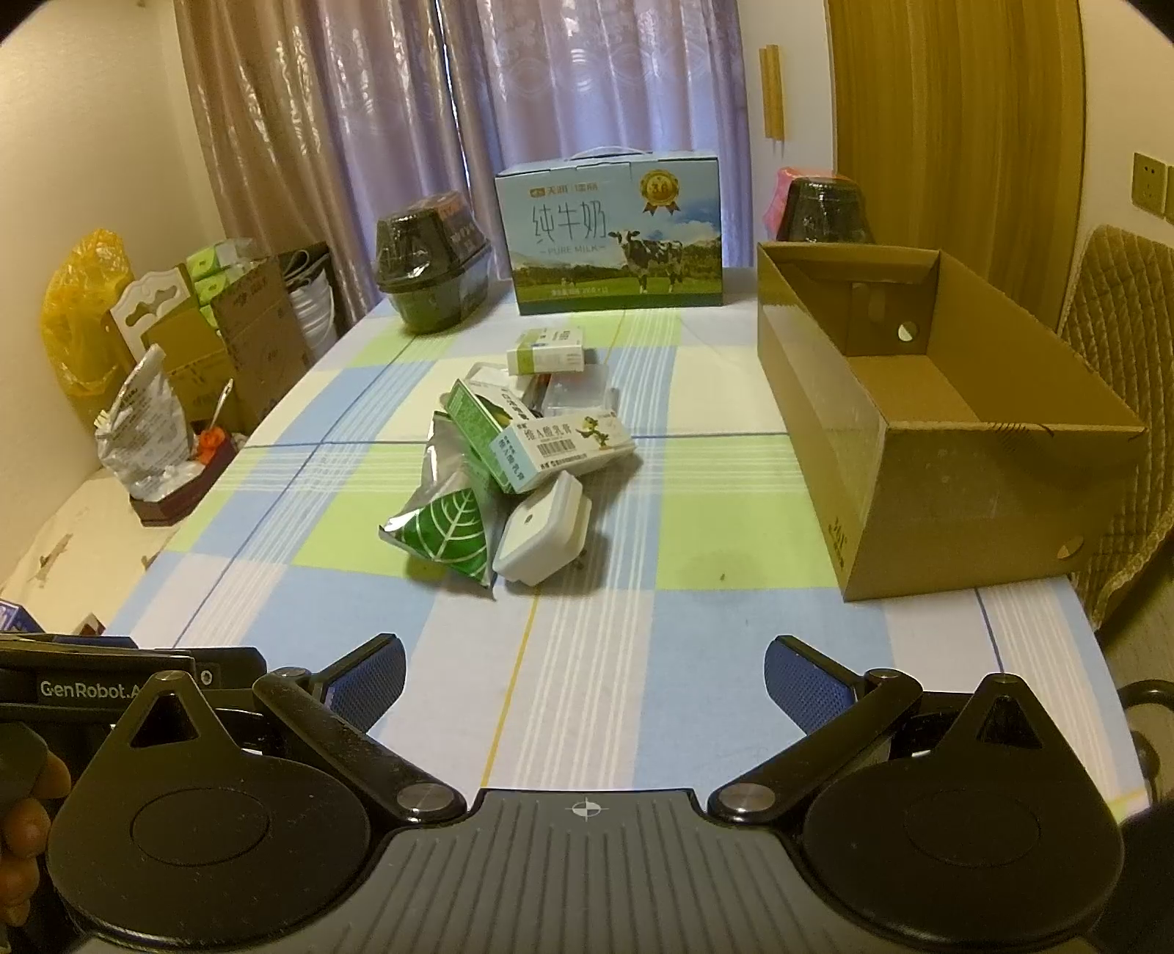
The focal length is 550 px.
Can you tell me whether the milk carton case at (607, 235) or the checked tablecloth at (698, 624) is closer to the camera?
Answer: The checked tablecloth
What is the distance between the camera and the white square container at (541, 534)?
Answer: Approx. 32.3 cm
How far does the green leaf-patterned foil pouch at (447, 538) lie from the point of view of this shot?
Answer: Approx. 35.9 cm
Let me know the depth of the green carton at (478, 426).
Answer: Approx. 41.5 cm
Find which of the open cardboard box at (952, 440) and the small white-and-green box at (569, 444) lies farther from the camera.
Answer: The small white-and-green box
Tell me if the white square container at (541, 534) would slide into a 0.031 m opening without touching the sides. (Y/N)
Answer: N
